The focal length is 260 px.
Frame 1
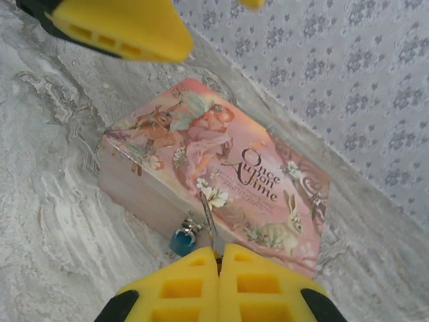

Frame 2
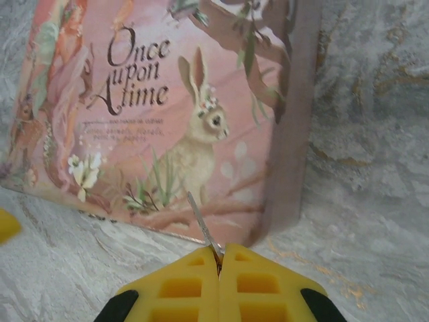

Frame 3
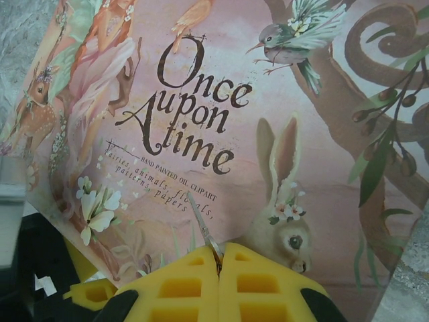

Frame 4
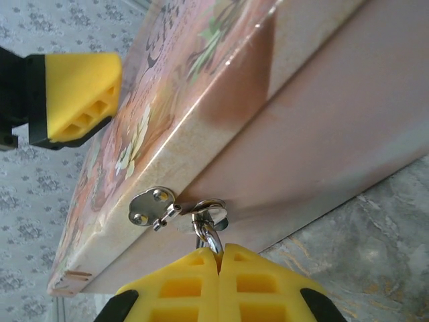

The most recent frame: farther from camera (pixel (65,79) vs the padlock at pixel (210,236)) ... Pixel (65,79).
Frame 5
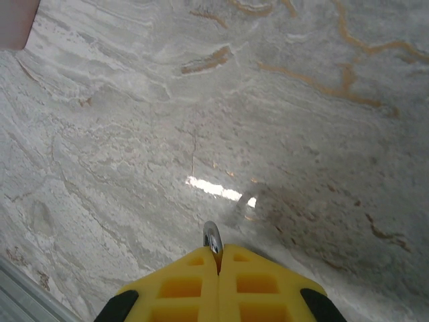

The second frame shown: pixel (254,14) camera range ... 12.0 cm.
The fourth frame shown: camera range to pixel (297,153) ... 8.4 cm.
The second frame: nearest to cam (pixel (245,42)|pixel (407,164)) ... Pixel (245,42).
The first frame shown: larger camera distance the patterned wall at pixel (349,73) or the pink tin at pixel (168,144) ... The patterned wall.
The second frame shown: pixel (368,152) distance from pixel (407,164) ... 2.2 cm.
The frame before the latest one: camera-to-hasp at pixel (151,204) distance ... 8.7 cm.
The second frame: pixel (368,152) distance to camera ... 16.5 cm.
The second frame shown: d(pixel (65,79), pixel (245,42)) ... 15.0 cm.
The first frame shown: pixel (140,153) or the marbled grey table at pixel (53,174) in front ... Pixel (140,153).
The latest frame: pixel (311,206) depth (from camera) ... 9.6 cm.
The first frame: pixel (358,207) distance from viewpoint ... 49.6 cm.
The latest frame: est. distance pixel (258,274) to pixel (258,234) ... 3.8 cm.
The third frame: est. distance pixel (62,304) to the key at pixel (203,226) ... 7.9 cm.
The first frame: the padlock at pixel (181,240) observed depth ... 26.3 cm.
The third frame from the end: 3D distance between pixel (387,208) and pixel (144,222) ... 10.7 cm.
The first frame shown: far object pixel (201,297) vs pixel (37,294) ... Pixel (37,294).
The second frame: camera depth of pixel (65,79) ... 19.7 cm.
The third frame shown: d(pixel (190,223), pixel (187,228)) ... 0.3 cm.
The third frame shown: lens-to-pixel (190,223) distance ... 12.2 cm.
